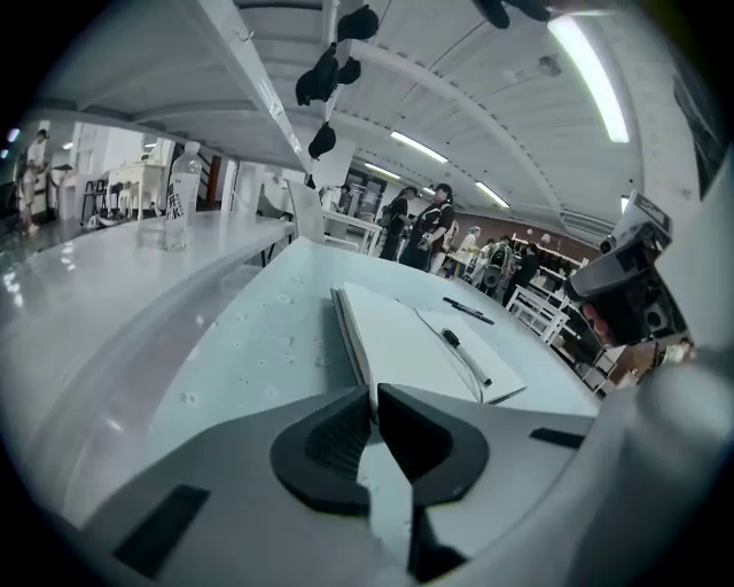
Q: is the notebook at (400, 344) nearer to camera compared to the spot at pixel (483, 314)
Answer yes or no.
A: yes
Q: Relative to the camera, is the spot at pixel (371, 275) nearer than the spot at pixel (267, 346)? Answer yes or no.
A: no
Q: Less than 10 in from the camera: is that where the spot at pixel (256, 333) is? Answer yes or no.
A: yes
